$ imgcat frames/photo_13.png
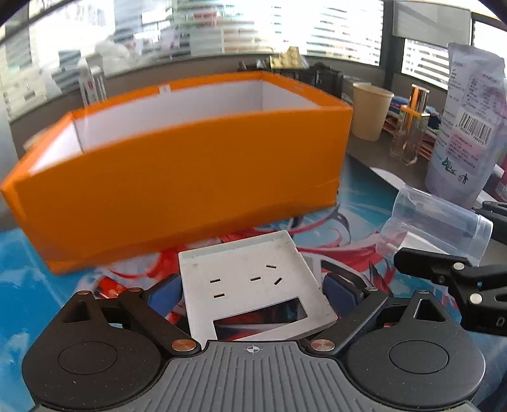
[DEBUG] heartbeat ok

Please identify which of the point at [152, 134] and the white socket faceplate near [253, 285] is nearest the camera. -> the point at [152, 134]
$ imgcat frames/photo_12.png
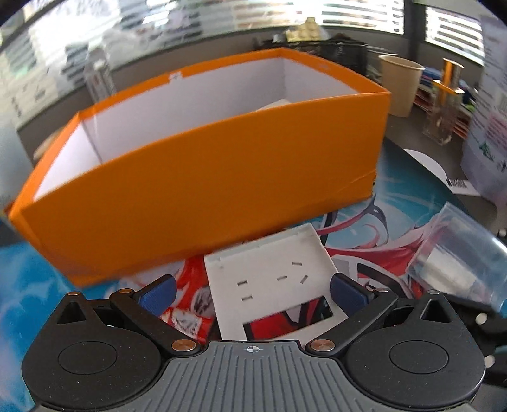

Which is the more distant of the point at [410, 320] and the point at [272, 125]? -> the point at [272, 125]
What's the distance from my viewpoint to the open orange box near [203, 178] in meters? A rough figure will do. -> approximately 0.13 meters
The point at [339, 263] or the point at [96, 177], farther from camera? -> the point at [339, 263]
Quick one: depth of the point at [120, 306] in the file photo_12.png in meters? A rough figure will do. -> approximately 0.07 meters
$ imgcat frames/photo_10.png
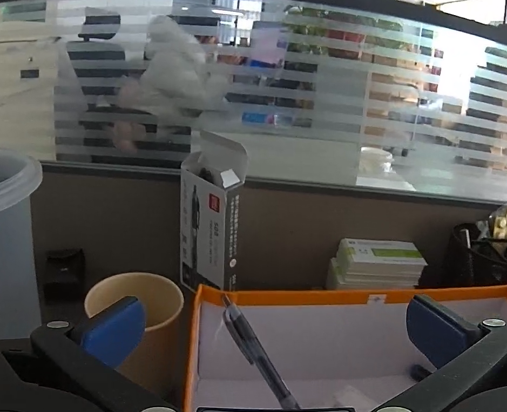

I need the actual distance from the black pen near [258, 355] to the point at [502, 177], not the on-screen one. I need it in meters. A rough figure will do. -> approximately 0.39 meters
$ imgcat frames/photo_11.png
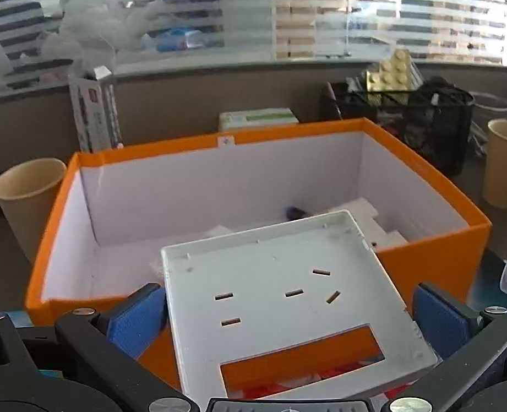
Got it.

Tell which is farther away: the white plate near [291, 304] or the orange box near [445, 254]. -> the orange box
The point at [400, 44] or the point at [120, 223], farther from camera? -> the point at [400, 44]
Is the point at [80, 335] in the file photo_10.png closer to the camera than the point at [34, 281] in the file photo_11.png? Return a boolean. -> true
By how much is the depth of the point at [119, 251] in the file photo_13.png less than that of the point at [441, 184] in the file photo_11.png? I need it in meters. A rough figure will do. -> 0.12 meters
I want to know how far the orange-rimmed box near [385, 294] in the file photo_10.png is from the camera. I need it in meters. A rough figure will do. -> approximately 0.31 meters
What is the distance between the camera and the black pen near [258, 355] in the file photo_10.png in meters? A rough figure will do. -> approximately 0.27 meters
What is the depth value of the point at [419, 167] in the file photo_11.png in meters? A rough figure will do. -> approximately 0.32 meters
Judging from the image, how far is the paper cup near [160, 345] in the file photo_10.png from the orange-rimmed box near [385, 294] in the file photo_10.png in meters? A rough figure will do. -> approximately 0.18 meters
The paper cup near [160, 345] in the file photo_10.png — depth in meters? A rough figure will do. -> approximately 0.28 meters
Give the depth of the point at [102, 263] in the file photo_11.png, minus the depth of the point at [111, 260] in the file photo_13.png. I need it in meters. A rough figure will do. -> 0.20 meters
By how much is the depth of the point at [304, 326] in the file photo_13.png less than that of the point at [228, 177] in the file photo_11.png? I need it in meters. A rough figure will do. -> 0.26 meters
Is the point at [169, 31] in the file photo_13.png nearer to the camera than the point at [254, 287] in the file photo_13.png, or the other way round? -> the point at [254, 287] in the file photo_13.png
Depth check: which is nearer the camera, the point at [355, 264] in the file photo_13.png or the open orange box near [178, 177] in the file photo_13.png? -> the open orange box near [178, 177] in the file photo_13.png
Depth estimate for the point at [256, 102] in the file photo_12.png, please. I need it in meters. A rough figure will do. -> approximately 0.30 meters
